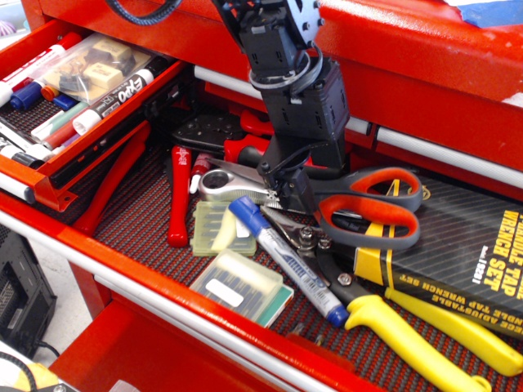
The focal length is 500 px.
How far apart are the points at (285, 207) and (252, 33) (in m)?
0.114
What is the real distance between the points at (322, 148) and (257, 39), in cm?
8.1
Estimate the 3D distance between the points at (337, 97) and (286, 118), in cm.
3.7
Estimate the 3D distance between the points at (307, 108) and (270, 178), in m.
0.050
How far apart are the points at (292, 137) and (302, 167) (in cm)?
2.6
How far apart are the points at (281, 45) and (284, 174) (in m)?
0.080
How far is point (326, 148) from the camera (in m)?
0.322
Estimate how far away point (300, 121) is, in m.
0.316
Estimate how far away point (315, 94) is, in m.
0.296
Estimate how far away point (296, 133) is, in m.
0.327
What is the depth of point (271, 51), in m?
0.291
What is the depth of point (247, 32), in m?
0.307
